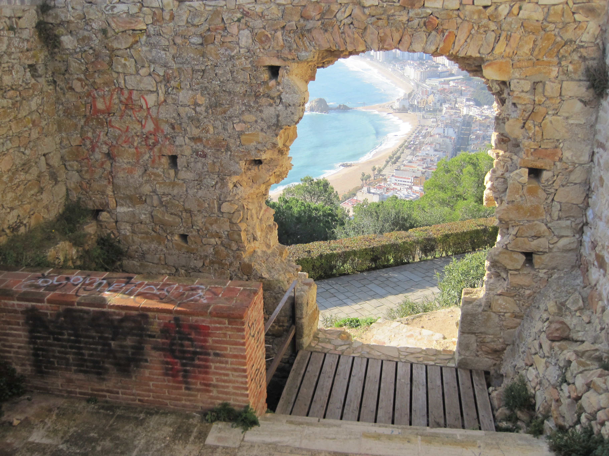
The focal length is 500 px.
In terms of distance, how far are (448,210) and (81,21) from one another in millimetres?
14783

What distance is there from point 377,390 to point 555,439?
6.18 feet

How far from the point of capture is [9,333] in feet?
12.8

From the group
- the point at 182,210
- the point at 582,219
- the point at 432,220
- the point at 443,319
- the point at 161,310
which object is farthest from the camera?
the point at 432,220

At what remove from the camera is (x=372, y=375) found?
5324 mm

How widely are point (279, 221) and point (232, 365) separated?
11.6 metres

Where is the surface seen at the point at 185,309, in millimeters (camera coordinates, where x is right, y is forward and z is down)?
(-867, 3643, 591)

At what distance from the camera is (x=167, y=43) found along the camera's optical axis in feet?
15.9

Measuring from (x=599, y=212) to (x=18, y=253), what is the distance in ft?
17.4

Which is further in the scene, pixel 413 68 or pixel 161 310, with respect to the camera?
pixel 413 68

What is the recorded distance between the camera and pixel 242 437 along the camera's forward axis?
368 centimetres

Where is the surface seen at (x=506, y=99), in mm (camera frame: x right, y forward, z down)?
(1819, 4512, -1157)

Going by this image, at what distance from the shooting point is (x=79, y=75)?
16.9 feet

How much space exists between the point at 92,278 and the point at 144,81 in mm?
2096

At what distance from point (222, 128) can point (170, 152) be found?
0.64 metres

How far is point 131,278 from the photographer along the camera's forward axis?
4.13m

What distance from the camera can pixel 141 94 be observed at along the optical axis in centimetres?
507

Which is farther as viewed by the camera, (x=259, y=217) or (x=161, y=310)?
(x=259, y=217)

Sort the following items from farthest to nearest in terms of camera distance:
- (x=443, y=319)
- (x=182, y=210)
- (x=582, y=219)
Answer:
(x=443, y=319) > (x=182, y=210) > (x=582, y=219)

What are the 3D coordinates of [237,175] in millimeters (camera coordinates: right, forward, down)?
(-692, 5141, -541)

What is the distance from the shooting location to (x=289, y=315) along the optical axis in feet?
18.9

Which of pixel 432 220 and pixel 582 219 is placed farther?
pixel 432 220

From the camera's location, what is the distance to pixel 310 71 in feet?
16.6
